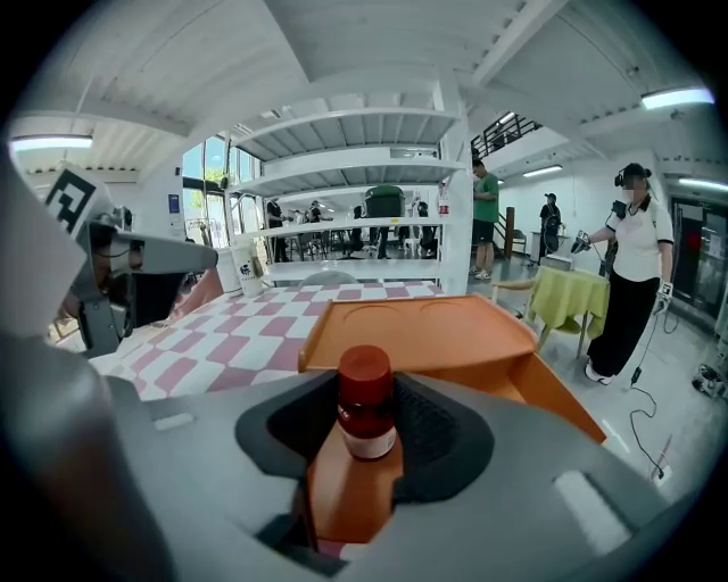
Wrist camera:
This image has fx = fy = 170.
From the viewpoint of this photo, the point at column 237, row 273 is 50 cm away.
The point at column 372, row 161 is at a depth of 103 cm.
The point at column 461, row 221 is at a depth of 112 cm.
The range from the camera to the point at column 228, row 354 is 24 cm.
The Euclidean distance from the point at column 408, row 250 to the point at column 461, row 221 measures 334 cm.
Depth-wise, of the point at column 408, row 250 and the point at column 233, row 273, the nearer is the point at column 233, row 273.
